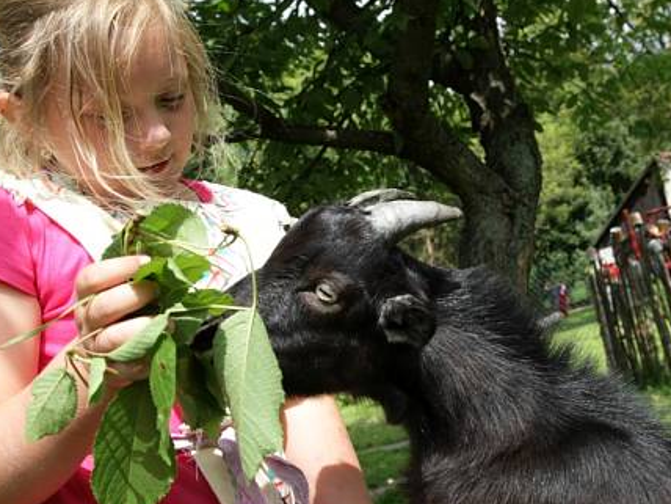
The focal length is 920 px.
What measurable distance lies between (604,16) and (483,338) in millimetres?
5021

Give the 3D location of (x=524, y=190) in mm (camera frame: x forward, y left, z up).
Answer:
(5704, -1179, 382)

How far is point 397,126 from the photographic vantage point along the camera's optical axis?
522 cm

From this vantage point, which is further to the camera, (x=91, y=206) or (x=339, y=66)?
(x=339, y=66)

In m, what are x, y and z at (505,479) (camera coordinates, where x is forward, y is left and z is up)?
(2.31, -0.43, -0.57)

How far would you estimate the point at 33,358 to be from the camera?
169cm

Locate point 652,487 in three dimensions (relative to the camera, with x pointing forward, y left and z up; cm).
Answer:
(228, -79, -59)

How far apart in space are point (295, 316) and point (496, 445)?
0.62 metres

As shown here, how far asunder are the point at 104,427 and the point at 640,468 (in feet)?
4.73

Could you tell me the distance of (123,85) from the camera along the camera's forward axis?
1824 mm

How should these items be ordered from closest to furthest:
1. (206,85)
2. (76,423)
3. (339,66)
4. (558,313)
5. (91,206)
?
(76,423) < (91,206) < (206,85) < (558,313) < (339,66)

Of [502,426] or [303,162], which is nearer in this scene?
[502,426]

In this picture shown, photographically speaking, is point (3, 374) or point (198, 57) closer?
point (3, 374)

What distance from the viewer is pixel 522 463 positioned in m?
2.33

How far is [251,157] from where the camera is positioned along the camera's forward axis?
5.66 metres

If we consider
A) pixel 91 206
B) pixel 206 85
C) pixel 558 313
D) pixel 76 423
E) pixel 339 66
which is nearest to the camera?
pixel 76 423

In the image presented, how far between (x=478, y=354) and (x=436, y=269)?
0.93 ft

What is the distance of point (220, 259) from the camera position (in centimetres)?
199

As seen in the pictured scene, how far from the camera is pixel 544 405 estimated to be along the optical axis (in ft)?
8.10

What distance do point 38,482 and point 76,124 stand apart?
0.71 metres

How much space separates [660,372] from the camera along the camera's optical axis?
38.9ft

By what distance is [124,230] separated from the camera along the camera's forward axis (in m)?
1.56

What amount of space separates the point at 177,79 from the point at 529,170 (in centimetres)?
416
